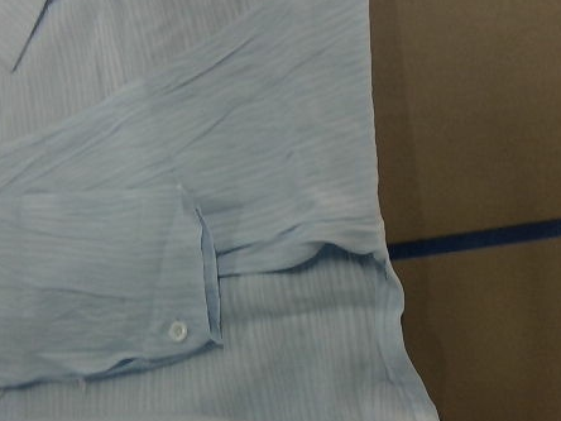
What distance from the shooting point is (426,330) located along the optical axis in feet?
1.097

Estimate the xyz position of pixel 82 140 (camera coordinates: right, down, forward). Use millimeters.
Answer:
(-137, -48, 401)

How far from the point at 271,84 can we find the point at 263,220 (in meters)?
0.087

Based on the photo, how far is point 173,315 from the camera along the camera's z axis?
36.9 cm

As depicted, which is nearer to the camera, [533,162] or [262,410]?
[533,162]

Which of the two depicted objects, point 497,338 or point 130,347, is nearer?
point 497,338

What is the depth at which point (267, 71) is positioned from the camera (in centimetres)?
36.8

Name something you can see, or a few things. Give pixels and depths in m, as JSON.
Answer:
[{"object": "crossed sleeves", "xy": [123, 200], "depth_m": 0.388}]

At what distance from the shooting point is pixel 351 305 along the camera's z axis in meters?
0.342

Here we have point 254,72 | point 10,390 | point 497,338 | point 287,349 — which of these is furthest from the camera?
point 10,390

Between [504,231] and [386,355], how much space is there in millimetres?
96

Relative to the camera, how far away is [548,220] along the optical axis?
0.321m

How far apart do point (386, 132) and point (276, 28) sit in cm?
9.7

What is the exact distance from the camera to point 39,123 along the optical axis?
41.2 centimetres

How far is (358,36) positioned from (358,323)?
16.9 centimetres

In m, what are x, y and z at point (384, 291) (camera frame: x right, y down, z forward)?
(0.060, 0.046, 0.337)

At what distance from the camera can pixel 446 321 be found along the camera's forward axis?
1.089 ft

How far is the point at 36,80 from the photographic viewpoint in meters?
0.415
